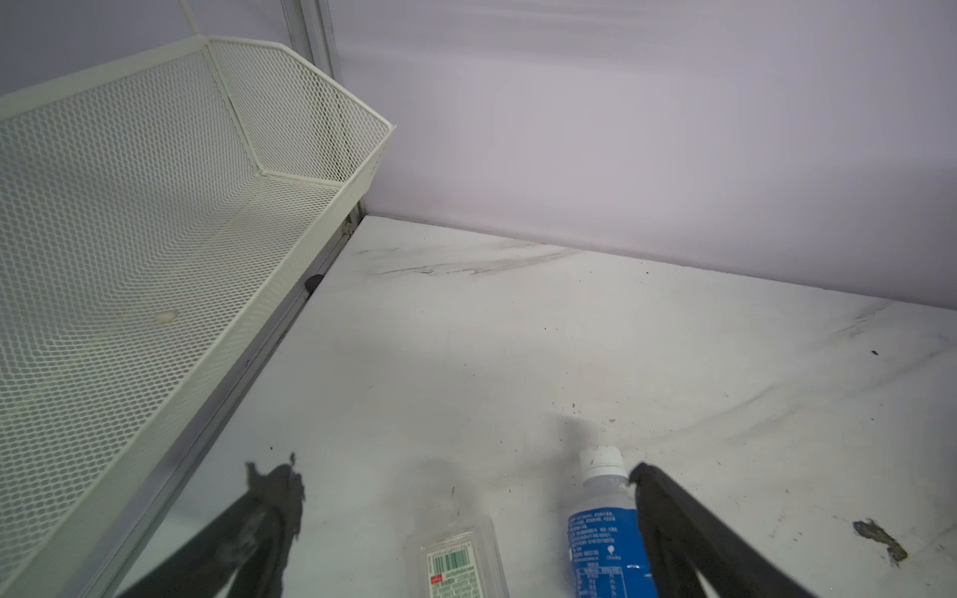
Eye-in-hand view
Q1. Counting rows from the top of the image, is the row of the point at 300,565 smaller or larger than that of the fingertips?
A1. Larger.

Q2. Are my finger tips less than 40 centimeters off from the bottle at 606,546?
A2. Yes.

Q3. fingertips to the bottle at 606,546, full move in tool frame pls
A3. Right: 7.8 centimeters, down: 12.1 centimeters and forward: 4.9 centimeters.

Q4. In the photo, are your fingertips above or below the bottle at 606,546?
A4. Above.

